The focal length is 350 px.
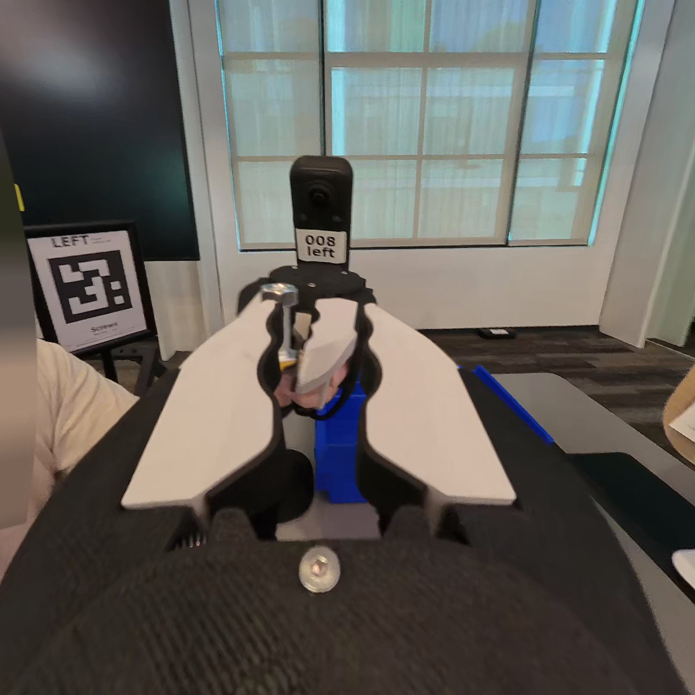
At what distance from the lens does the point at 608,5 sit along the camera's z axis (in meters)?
2.46

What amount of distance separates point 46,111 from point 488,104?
9.220 feet

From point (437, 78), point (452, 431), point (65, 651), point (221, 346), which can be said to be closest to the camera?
point (65, 651)

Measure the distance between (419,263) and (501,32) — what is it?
5.651 feet

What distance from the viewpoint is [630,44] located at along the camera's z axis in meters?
2.54

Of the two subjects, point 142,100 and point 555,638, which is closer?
point 555,638

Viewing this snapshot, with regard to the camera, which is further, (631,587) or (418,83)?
(418,83)

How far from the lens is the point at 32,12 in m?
1.01

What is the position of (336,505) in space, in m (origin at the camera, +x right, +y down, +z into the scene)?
(-0.017, 0.207, 0.485)

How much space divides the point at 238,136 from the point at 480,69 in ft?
6.14

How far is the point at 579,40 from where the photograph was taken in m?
2.52

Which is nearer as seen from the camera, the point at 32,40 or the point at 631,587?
the point at 631,587

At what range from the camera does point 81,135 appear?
45.55 inches

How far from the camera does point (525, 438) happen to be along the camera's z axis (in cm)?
7.9

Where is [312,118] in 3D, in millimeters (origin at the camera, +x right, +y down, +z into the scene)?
(-271, -1751, 2540)

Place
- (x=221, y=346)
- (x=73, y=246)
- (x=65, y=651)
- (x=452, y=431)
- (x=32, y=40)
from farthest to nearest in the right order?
(x=32, y=40) → (x=73, y=246) → (x=221, y=346) → (x=452, y=431) → (x=65, y=651)

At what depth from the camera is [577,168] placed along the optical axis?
2869 mm

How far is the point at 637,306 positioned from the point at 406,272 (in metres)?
1.84

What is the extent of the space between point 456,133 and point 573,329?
2073 millimetres

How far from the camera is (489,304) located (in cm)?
316.8

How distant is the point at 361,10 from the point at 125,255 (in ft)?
8.81

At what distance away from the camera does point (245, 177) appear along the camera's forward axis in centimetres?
264.9

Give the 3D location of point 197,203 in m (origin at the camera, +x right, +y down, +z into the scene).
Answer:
(-1.056, -1.018, 2.327)
